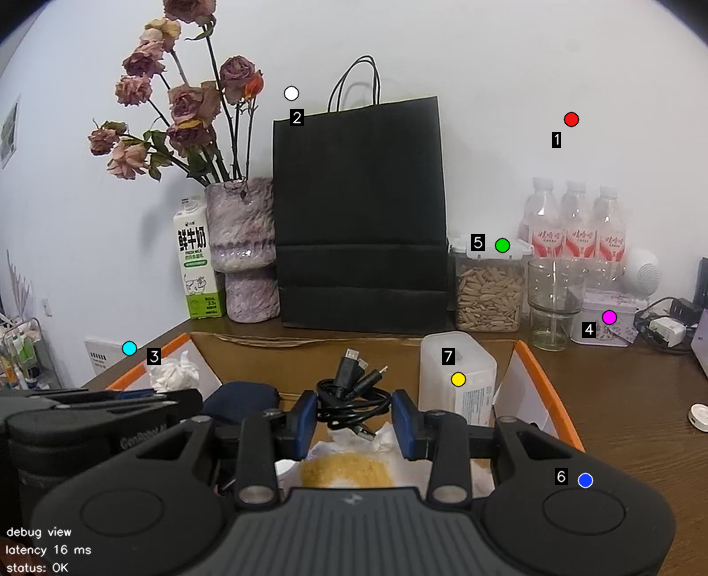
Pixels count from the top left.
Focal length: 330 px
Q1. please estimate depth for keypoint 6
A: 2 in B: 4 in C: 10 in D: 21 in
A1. A: 2 in

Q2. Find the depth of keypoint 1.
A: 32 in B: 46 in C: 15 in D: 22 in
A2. C: 15 in

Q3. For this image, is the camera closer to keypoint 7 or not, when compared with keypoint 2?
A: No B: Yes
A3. B: Yes

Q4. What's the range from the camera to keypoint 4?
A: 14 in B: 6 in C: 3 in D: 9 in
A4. A: 14 in

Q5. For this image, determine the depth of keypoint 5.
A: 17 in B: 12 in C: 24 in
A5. A: 17 in

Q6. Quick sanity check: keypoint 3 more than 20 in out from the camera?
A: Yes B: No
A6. A: Yes

